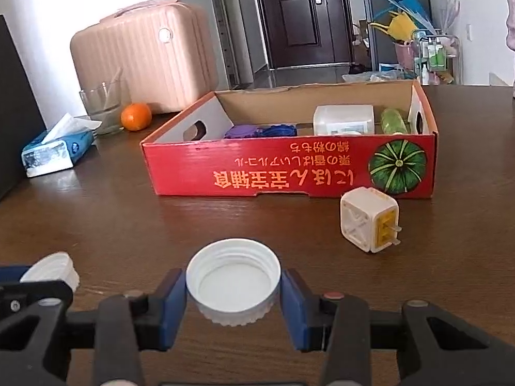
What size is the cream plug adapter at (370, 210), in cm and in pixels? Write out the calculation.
True size ≈ 5.5 cm
Edges: (370, 187), (370, 252)
Size in the image = 252 − 187 = 65 px
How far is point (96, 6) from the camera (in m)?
2.915
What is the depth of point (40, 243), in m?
0.422
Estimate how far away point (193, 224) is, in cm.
40.0
